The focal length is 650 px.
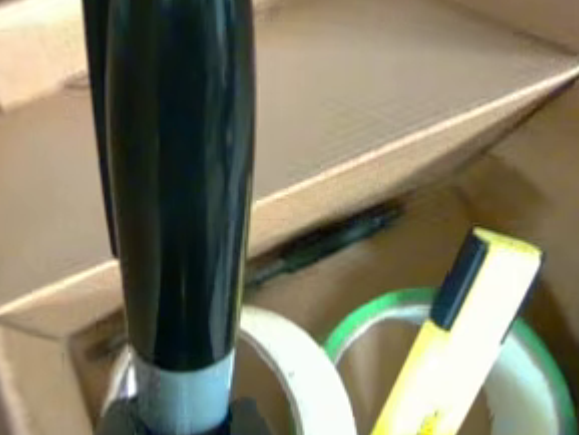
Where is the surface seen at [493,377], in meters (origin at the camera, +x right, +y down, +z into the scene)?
(0.076, 0.061, 0.262)

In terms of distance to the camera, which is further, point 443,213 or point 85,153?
point 443,213

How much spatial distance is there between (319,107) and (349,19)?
0.07m

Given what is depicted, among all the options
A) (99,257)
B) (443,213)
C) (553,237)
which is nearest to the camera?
(99,257)

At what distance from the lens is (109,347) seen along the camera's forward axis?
0.856ft

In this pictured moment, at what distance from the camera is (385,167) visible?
8.55 inches

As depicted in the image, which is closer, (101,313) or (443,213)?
(101,313)

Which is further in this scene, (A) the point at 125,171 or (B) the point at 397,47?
(B) the point at 397,47

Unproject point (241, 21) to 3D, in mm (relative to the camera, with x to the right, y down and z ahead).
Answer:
(-4, -16, 52)

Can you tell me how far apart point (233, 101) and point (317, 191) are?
150 millimetres

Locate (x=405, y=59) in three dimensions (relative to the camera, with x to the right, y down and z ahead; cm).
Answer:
(3.9, -5.4, 22.9)

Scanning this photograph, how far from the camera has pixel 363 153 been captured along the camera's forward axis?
192mm

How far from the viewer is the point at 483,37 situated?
229 millimetres

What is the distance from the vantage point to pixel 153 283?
2.43 inches

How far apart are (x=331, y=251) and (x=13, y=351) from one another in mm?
146

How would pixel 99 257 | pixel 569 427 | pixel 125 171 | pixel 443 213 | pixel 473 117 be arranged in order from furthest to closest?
pixel 443 213 → pixel 569 427 → pixel 473 117 → pixel 99 257 → pixel 125 171

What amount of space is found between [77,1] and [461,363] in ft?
0.67

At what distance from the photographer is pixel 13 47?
257 millimetres

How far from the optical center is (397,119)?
0.20 meters

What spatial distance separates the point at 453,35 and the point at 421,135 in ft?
0.19

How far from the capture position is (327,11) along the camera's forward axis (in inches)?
10.96

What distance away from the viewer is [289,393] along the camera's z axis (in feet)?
0.65

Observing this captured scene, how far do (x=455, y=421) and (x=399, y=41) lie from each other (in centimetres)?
13.5
